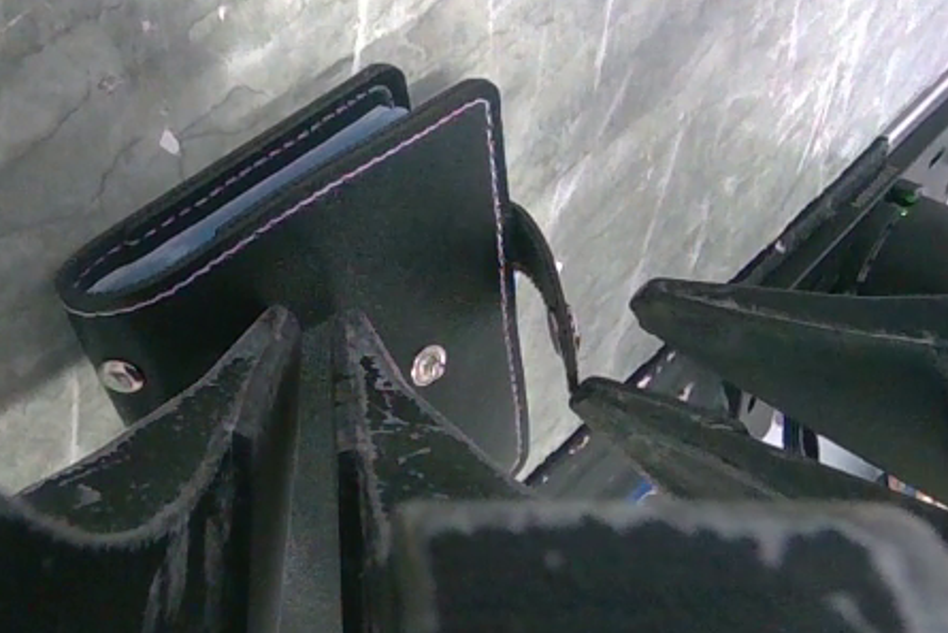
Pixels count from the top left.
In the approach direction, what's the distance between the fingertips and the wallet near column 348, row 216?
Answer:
0.5 inches
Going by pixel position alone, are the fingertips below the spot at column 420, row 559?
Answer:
no
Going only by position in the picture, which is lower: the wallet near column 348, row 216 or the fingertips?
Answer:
the fingertips
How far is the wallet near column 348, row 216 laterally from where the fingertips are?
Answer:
0.2 inches right
